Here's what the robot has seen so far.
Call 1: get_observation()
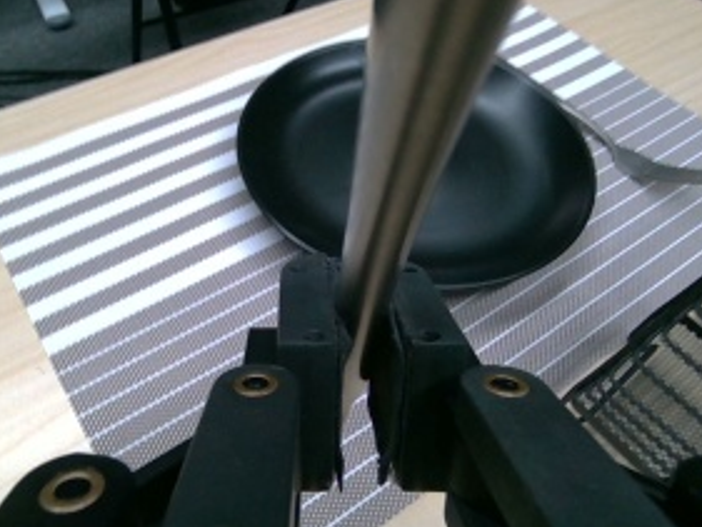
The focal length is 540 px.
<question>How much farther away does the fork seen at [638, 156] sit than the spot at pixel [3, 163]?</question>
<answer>5.1 centimetres more distance.</answer>
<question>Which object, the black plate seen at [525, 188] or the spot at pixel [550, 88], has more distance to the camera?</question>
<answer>That would be the spot at pixel [550, 88].</answer>
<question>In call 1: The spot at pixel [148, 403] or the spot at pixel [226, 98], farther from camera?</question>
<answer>The spot at pixel [226, 98] is the more distant one.</answer>
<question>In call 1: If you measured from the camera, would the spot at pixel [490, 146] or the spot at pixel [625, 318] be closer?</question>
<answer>Pretty sure it's the spot at pixel [625, 318].</answer>
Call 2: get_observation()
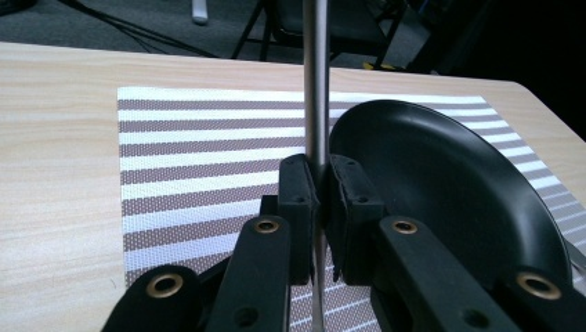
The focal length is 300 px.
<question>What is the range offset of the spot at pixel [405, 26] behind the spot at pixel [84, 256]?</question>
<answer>192.2 centimetres farther.</answer>
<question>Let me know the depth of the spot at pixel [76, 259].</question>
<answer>15.9 centimetres.</answer>
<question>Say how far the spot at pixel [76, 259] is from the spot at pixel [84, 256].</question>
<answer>~0.4 centimetres</answer>
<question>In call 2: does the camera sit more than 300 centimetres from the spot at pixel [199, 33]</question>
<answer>No</answer>
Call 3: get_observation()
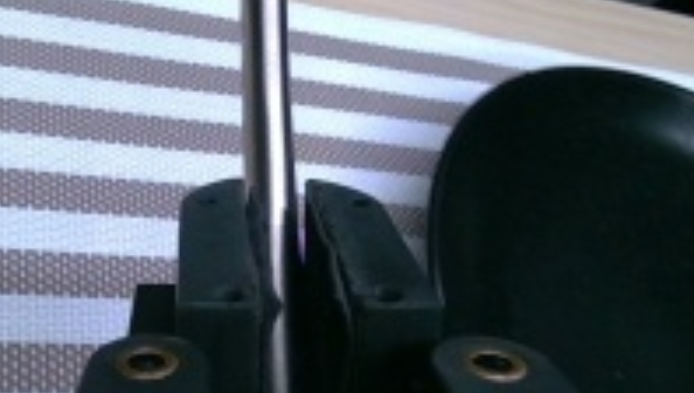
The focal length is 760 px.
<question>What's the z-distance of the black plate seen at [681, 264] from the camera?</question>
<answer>Roughly 24.7 centimetres.</answer>
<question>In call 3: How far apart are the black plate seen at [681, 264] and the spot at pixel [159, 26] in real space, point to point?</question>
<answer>~17.2 centimetres</answer>
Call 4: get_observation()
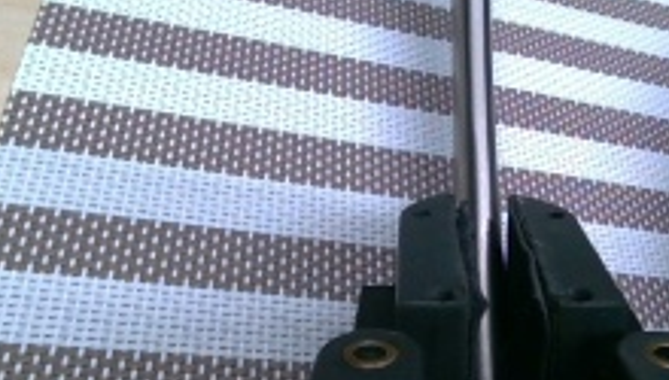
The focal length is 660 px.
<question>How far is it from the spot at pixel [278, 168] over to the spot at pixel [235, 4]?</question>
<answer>Close to 4.2 centimetres.</answer>
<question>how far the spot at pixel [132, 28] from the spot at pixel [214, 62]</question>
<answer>They're about 1.7 centimetres apart.</answer>
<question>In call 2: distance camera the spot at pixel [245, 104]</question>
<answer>Depth: 26.8 centimetres.</answer>
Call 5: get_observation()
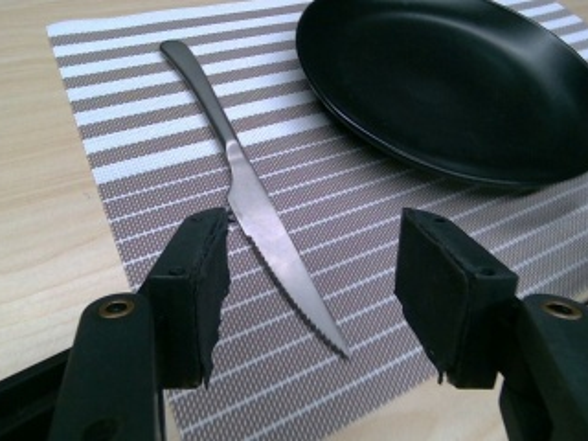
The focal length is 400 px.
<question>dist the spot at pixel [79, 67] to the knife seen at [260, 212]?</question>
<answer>It comes to 15.7 centimetres.</answer>
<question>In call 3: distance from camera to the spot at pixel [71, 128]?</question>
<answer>Estimated at 18.5 centimetres.</answer>
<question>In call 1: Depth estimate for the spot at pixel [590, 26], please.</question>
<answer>The spot at pixel [590, 26] sits about 46.7 centimetres away.</answer>
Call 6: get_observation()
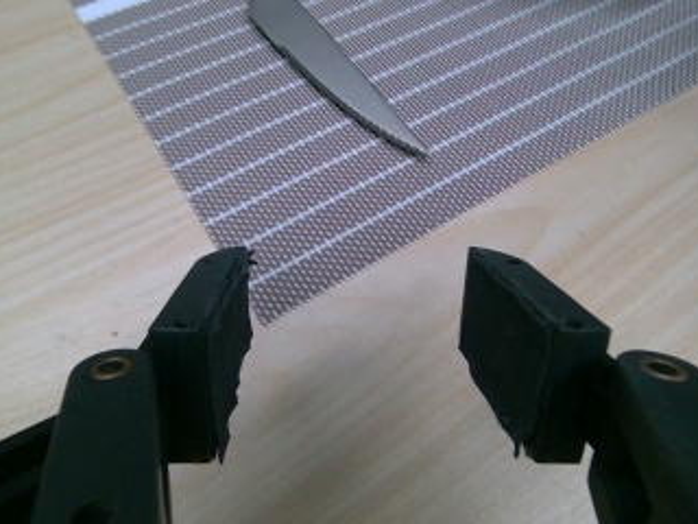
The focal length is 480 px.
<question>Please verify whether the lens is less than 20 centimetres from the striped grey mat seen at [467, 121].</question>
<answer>Yes</answer>
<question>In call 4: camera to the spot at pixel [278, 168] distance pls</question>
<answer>I'd estimate 12.4 centimetres.</answer>
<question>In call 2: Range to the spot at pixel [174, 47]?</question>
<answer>It's about 128.0 centimetres away.</answer>
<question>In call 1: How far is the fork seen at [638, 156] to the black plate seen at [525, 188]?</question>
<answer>Around 9.4 centimetres, point to point.</answer>
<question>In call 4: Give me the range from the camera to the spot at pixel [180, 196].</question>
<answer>It's 11.8 centimetres away.</answer>
